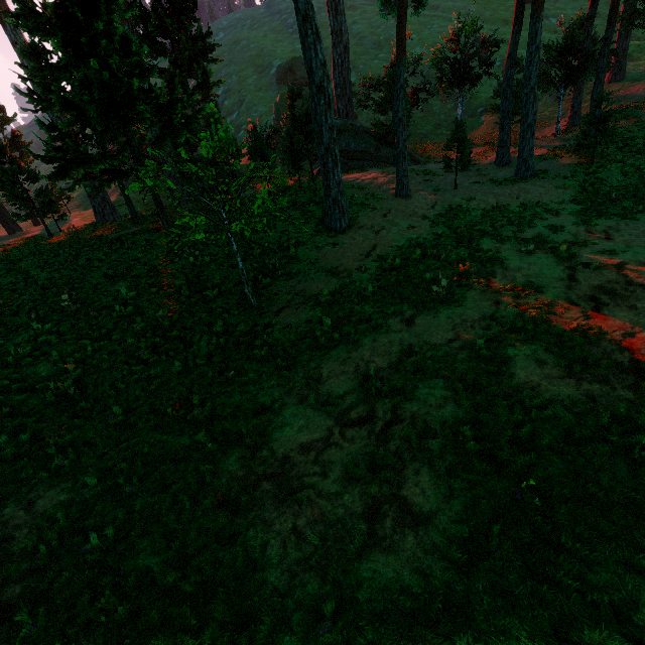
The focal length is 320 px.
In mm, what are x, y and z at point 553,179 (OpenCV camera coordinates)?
(13380, -8250, 18656)

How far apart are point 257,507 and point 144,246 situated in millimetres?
14412

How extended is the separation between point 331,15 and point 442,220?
2245 centimetres

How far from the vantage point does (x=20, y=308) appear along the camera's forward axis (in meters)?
12.9

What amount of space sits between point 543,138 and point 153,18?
107ft

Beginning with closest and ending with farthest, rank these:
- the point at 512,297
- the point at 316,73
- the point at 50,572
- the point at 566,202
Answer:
the point at 50,572 → the point at 512,297 → the point at 316,73 → the point at 566,202

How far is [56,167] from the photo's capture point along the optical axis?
40.6 ft

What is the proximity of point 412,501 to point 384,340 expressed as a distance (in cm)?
454

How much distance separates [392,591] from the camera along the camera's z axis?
3855 mm

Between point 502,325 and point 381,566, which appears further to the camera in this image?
point 502,325

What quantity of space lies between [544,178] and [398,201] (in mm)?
9081

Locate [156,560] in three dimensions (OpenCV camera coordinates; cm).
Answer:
(-247, 356, 481)

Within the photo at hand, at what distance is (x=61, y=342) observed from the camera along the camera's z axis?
33.9 ft

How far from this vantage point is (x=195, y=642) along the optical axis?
385 cm

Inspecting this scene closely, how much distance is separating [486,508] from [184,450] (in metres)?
5.59

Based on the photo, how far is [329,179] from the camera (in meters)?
14.4

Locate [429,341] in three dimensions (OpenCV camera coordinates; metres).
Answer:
(2.70, 0.47, 8.12)

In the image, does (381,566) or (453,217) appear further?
(453,217)

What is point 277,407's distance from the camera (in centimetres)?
720

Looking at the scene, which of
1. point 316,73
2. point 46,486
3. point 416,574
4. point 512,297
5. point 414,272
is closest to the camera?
point 416,574

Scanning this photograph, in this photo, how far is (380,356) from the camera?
810 cm

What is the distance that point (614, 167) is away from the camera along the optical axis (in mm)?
18250

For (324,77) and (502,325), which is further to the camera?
(324,77)
